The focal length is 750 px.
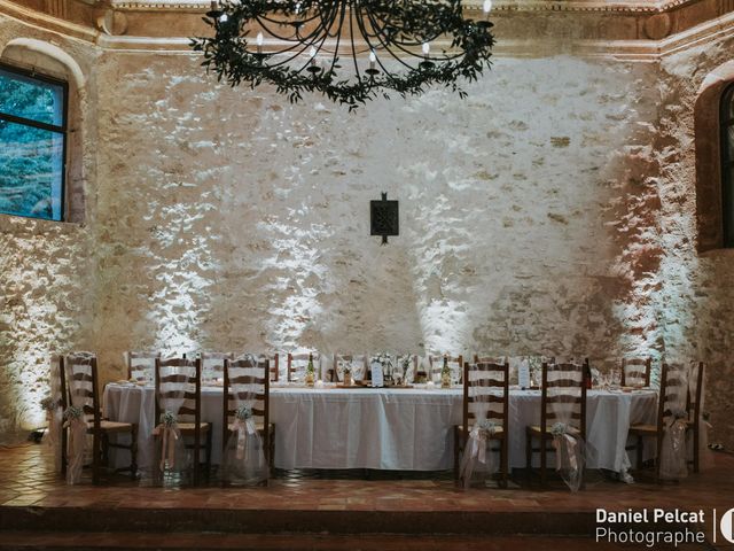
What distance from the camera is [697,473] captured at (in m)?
6.52

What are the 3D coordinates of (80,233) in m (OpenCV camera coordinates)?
(-3.21, -0.47, 8.45)

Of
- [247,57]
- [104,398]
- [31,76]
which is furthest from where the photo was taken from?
[31,76]

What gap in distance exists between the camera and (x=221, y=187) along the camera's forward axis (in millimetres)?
8750

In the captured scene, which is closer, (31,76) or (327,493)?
(327,493)

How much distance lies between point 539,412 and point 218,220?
437 cm

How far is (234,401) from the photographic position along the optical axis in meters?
5.93

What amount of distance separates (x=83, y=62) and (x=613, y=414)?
6.81 metres

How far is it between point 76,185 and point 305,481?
4645 mm

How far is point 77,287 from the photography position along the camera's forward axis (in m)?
8.42

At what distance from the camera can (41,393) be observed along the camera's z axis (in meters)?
8.07

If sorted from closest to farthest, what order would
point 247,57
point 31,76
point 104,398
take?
point 247,57 → point 104,398 → point 31,76

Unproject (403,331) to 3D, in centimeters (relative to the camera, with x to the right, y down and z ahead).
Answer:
(41, 64, 866)

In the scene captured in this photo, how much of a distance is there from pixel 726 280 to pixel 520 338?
7.40 feet

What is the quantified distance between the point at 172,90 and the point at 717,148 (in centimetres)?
620

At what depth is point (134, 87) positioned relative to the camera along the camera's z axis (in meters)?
8.79

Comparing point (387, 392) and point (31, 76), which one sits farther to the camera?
point (31, 76)

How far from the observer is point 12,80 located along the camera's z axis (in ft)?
26.9

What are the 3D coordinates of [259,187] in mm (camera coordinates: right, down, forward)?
(-1244, -1018, 8758)

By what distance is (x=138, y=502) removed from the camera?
522 cm

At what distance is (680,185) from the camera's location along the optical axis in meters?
8.57

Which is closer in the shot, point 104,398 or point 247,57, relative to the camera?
point 247,57

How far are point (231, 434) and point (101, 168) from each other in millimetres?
4292
